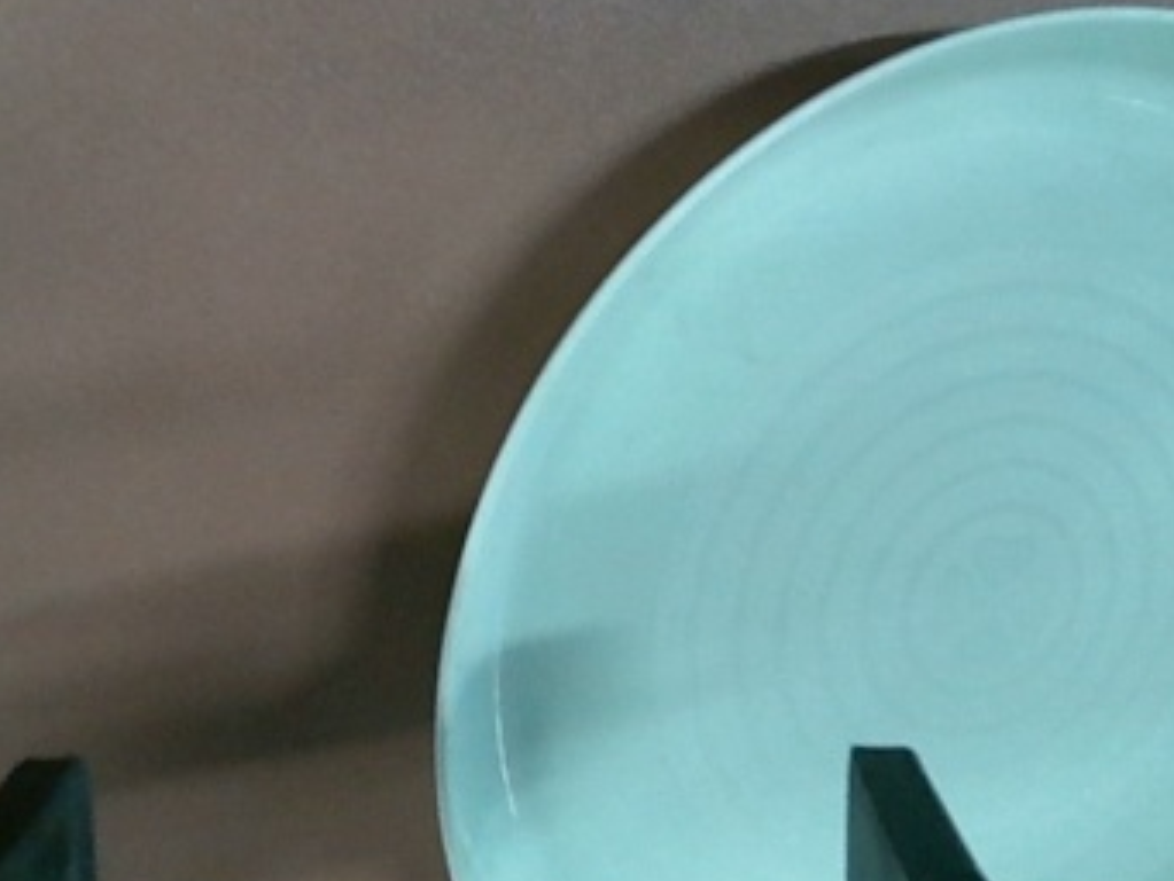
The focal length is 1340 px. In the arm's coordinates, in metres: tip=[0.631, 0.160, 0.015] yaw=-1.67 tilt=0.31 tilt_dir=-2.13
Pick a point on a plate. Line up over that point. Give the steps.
Plate: at (993, 572)
Where the gripper would land: (459, 744)
Gap right in the picture: about 0.087 m
Gap up in the picture: about 0.006 m
Picture right, in the arm's axes = (cos(yaw), sin(yaw)) = (cos(-1.67), sin(-1.67)) = (-0.099, -0.995)
Picture up, in the arm's axes = (-sin(yaw), cos(yaw)) = (0.995, -0.099)
Move = gap right * picture right + gap up * picture up = 0.087 * (-0.099, -0.995) + 0.006 * (0.995, -0.099) = (-0.003, -0.087) m
Target = tip + move = (0.631, 0.160) + (-0.003, -0.087) = (0.628, 0.073) m
Length of the move = sqrt((-0.003)^2 + (-0.087)^2) = 0.087 m
Lined up to begin with (within 0.02 m)? 0.087 >= 0.02, so no
